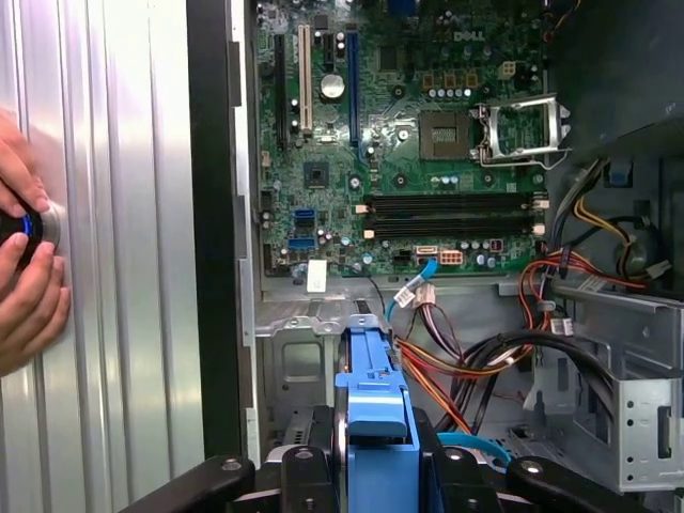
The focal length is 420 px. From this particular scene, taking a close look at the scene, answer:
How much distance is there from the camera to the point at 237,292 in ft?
0.692

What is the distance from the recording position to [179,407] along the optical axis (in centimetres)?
38.9

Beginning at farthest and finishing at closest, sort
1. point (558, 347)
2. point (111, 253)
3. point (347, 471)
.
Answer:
1. point (111, 253)
2. point (558, 347)
3. point (347, 471)

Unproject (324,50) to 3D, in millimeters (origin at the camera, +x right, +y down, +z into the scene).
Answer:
(-15, -178, 353)

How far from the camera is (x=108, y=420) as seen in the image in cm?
38.9

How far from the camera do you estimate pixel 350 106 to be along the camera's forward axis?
35.8 cm

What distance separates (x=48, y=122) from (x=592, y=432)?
518mm

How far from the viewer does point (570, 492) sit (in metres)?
0.095

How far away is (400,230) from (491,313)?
11.4 cm

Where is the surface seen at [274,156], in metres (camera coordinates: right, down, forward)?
(-0.058, -0.090, 0.361)

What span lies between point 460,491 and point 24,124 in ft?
1.499

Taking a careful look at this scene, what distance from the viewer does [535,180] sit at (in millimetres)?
362

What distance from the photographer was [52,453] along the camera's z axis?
388mm

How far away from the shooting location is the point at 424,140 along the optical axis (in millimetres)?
360

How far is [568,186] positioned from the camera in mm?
374

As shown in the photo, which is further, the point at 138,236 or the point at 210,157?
the point at 138,236

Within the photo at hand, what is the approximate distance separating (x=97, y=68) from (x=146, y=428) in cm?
33.0

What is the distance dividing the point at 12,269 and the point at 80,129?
0.444 feet

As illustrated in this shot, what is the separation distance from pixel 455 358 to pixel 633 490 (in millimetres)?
141

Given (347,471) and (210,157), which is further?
(210,157)

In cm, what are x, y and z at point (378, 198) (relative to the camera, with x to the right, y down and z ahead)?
(3.1, -5.4, 35.7)

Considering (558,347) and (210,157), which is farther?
(558,347)

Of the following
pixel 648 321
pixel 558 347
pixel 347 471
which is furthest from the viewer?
pixel 558 347
